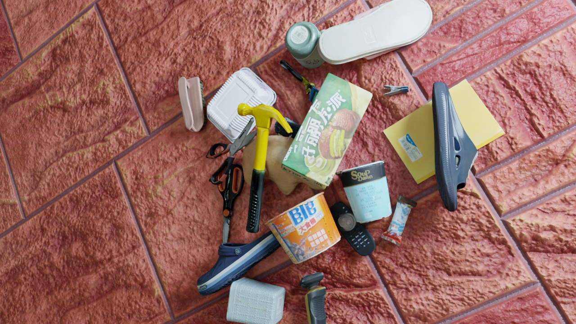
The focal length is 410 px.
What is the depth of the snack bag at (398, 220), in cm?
90.5
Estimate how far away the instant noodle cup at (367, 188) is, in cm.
90.2
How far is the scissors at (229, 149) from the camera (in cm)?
102.7
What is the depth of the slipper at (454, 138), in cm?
83.4
